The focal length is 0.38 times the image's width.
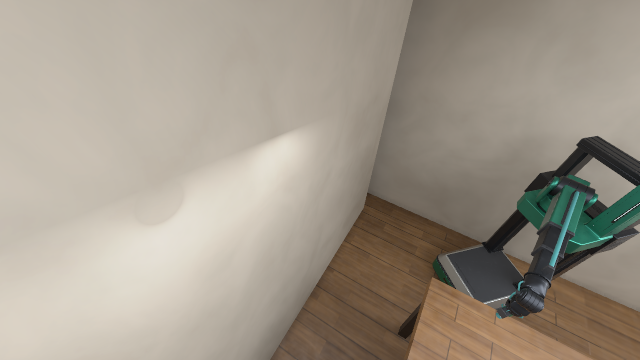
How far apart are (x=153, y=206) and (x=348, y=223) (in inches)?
76.15

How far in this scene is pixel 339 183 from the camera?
155.1cm

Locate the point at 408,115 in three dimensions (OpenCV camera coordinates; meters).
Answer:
(0.703, -0.512, 2.048)

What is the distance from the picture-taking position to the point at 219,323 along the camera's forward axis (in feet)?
3.01

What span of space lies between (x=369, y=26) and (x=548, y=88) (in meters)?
1.22

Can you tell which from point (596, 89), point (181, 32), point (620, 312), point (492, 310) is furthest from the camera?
point (620, 312)

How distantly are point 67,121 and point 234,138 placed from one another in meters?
0.31

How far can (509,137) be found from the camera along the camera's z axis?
176.3cm

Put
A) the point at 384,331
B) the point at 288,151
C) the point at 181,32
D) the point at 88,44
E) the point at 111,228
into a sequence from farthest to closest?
the point at 384,331 → the point at 288,151 → the point at 111,228 → the point at 181,32 → the point at 88,44

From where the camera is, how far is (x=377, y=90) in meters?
1.48

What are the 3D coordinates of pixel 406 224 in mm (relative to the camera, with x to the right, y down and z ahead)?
(863, 444, 2572)

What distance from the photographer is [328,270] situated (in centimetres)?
222.2

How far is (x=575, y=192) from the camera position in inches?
47.62

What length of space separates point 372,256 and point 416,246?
0.44 metres

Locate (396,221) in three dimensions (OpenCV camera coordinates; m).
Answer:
(0.770, 0.417, 2.595)

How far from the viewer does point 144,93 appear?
402mm

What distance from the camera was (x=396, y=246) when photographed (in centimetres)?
239.9

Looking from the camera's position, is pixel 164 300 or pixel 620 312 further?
pixel 620 312

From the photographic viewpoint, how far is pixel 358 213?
256.5 centimetres

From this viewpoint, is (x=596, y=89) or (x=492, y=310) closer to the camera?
(x=492, y=310)

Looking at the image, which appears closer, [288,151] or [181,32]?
[181,32]

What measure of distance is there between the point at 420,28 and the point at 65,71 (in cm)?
183.5

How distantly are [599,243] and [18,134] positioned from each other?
2056 millimetres
